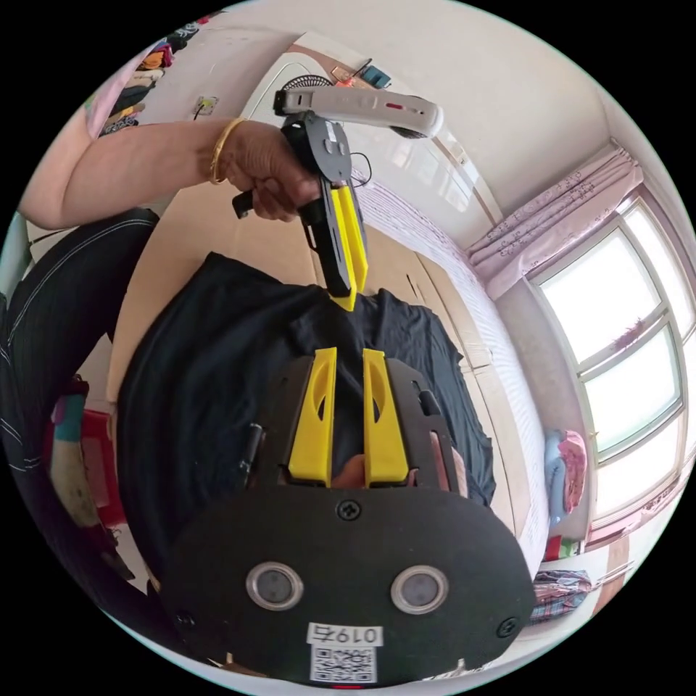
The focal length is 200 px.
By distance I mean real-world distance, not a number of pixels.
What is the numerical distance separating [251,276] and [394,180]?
1.675 meters

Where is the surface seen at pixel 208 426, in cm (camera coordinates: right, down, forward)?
(-16.8, 8.6, 20.0)

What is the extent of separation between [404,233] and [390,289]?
75.4 centimetres

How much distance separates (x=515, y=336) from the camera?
6.597 feet

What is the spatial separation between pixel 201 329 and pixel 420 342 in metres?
0.532

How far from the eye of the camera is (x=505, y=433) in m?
0.757

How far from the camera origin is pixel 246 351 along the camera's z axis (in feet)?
0.872

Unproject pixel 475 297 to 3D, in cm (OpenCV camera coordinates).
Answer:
(108.2, -48.5, 152.2)

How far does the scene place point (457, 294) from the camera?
3.655 feet

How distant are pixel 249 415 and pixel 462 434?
551mm

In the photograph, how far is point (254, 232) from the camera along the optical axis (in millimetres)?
381

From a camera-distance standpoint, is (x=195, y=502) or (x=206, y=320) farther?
(x=206, y=320)

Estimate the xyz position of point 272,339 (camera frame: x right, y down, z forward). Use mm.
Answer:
(-117, -22, 297)

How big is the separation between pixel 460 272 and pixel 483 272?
96.6 cm

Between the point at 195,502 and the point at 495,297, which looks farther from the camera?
the point at 495,297

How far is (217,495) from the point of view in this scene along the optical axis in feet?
0.562

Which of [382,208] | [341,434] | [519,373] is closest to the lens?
[341,434]

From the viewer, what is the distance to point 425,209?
1.576 metres

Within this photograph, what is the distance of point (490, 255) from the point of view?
6.567 feet

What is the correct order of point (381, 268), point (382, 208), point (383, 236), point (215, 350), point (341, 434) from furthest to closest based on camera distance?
point (382, 208)
point (383, 236)
point (381, 268)
point (341, 434)
point (215, 350)

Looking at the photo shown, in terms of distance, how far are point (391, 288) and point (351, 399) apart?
1.453ft

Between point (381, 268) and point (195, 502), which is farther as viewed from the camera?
point (381, 268)

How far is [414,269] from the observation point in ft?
2.827
